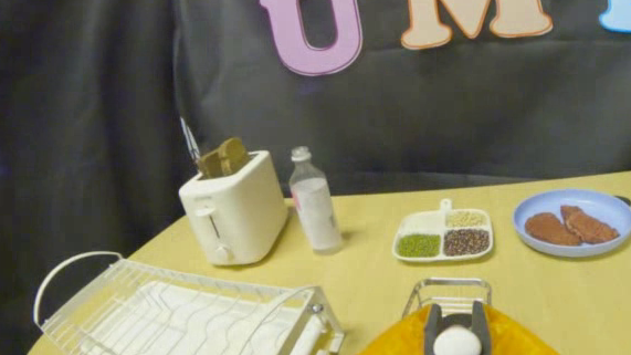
| distance from camera to the surface at [474, 132] | 0.78 meters |
| distant one of the surface at [442, 106], the surface at [214, 235] | the surface at [442, 106] |
| which nearer the surface at [222, 303] vs the surface at [545, 331] | the surface at [545, 331] |
| the surface at [588, 258] z distance from camera | 0.37 meters |
